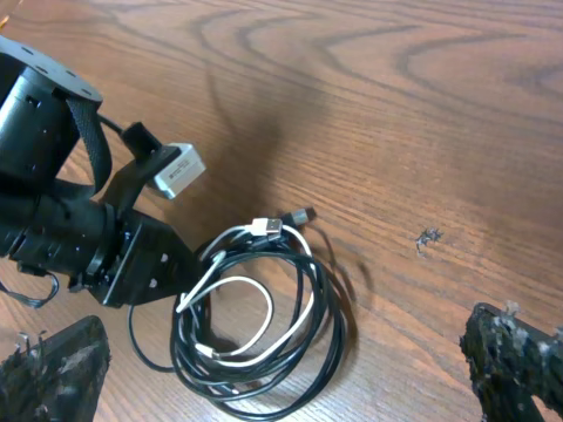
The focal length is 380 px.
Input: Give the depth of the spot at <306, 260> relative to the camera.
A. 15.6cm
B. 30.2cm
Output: B.
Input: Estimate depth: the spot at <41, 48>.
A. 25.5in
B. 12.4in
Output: A.
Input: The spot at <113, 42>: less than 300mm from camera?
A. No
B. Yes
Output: A.
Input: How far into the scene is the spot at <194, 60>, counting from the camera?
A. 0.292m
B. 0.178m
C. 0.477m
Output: C.
